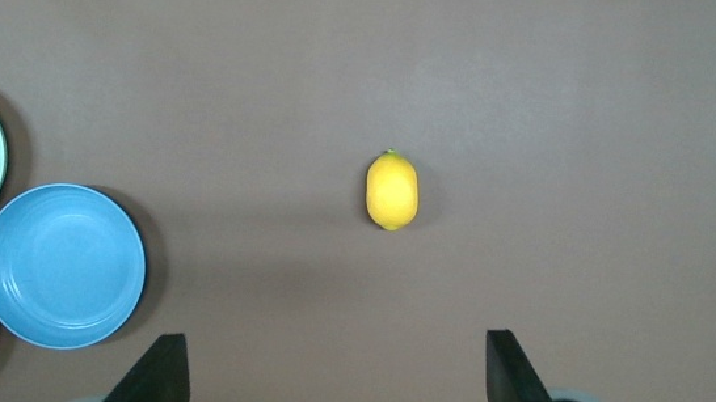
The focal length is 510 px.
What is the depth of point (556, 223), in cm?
61.9
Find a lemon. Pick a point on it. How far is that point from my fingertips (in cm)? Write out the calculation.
Where the fingertips would meet: pixel (338, 338), depth: about 16.4 cm
Lemon: pixel (394, 189), depth: about 55.9 cm
Ahead = object depth - fingertip depth = 55.9 - 16.4 = 39.5 cm
Right of the fingertips: about 3.6 cm
Down from the fingertips: about -2.1 cm
Total distance = sqrt(ahead^2 + right^2 + down^2) = sqrt(39.5^2 + 3.6^2 + (-2.1)^2) = 39.7 cm
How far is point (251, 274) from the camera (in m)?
0.626
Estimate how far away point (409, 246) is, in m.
0.623
